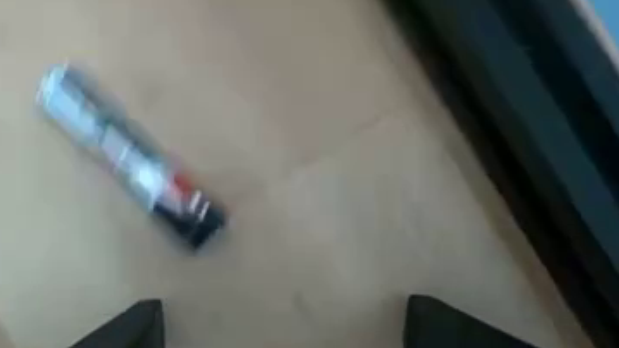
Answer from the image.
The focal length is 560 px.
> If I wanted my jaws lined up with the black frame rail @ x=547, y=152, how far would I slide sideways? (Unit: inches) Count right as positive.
+1.9
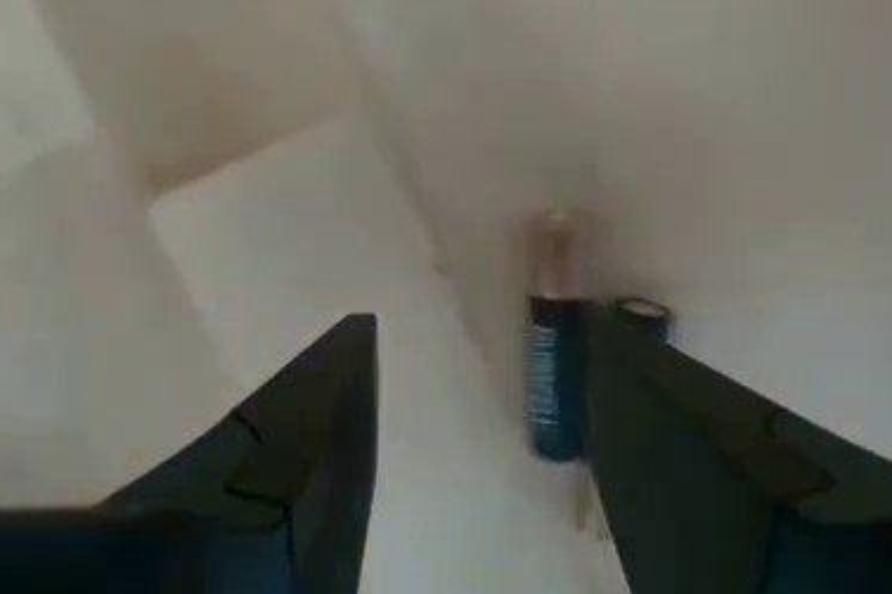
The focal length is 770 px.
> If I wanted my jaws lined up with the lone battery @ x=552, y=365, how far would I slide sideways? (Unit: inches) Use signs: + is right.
+0.6
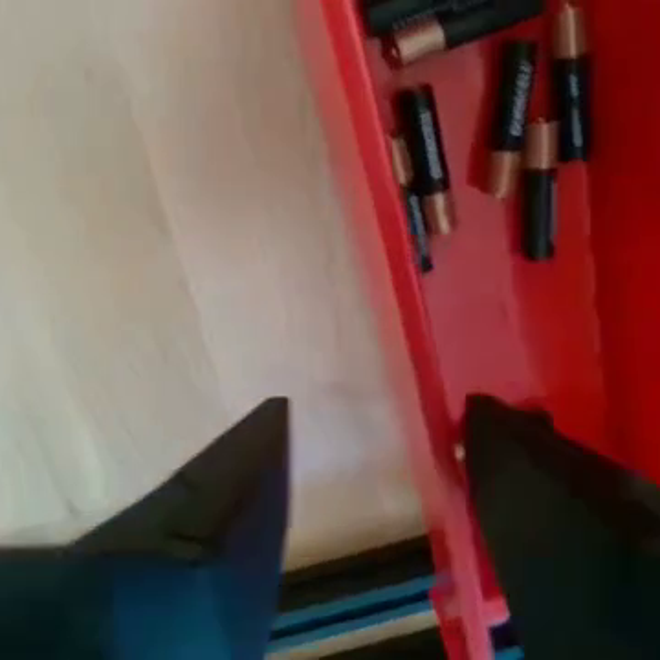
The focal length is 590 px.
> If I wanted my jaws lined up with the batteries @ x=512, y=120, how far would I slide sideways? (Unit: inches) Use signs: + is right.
+1.8
